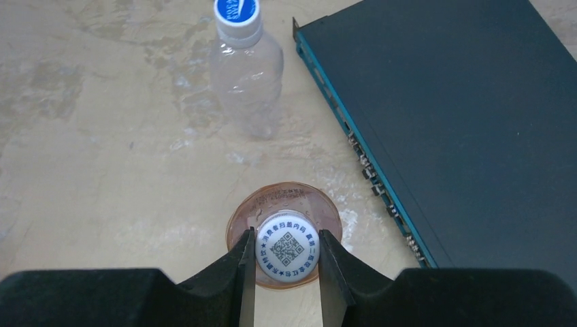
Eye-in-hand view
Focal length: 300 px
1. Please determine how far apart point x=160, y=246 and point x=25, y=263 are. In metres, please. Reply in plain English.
Straight-line distance, point x=160, y=246 to point x=25, y=263: 0.166 metres.
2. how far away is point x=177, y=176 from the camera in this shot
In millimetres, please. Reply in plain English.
The distance from the camera to point x=177, y=176 is 379 millimetres.
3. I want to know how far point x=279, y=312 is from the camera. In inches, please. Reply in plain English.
From the lens, point x=279, y=312 is about 13.7 inches away.
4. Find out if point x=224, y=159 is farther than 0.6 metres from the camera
No.
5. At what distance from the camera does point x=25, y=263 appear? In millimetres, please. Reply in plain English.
In this image, the depth of point x=25, y=263 is roughly 357 millimetres.
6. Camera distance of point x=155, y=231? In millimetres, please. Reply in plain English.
The camera is separated from point x=155, y=231 by 365 millimetres.
